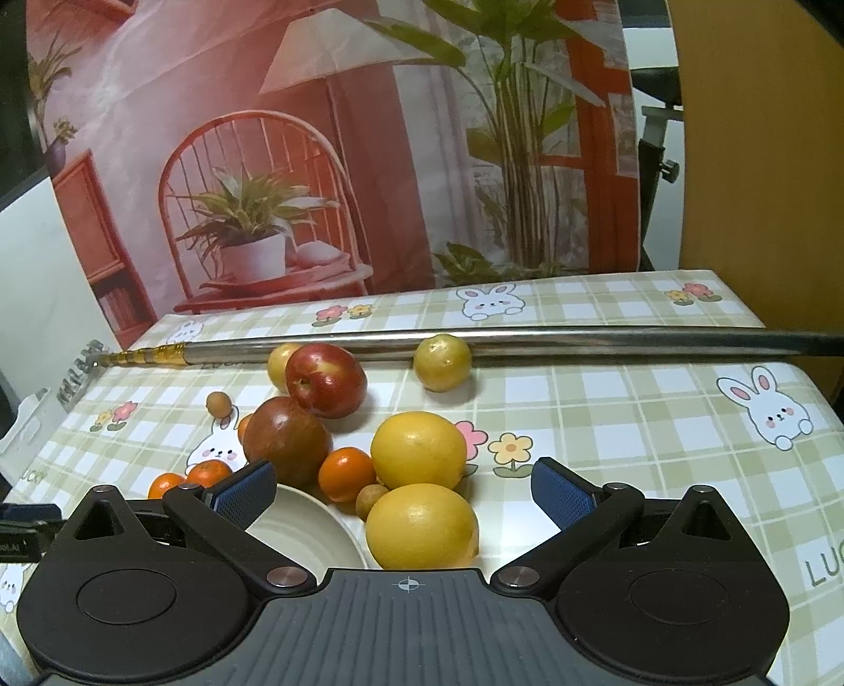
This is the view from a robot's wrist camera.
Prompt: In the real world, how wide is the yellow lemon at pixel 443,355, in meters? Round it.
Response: 0.05 m.

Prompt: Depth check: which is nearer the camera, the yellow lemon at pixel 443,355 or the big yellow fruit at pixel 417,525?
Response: The big yellow fruit.

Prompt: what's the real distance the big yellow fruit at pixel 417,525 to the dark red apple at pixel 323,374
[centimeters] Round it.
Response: 16 cm.

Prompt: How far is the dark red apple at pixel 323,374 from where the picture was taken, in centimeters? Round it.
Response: 31 cm.

